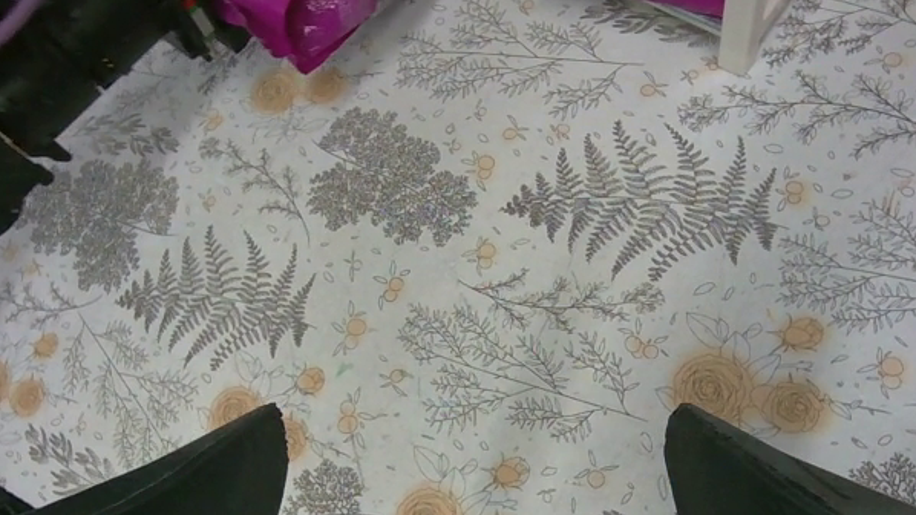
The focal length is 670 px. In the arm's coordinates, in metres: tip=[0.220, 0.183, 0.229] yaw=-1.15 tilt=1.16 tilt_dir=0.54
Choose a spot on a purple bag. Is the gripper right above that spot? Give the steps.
Purple bag: at (302, 5)
Spot straight below the gripper: (591, 479)
Error right in the picture ~ -0.143 m
Error up in the picture ~ 0.267 m
Picture right, in the arm's axes = (cos(yaw), sin(yaw)) = (cos(-1.15), sin(-1.15)) = (0.408, -0.913)
Picture up, in the arm's axes = (-sin(yaw), cos(yaw)) = (0.913, 0.408)
Move = error right * picture right + error up * picture up = -0.143 * (0.408, -0.913) + 0.267 * (0.913, 0.408) = (0.185, 0.239) m
Target = tip + move = (0.220, 0.183) + (0.185, 0.239) = (0.405, 0.422) m
Length of the move = sqrt(0.185**2 + 0.239**2) = 0.302 m
Lined up (within 0.02 m)? 0.302 >= 0.02, so no
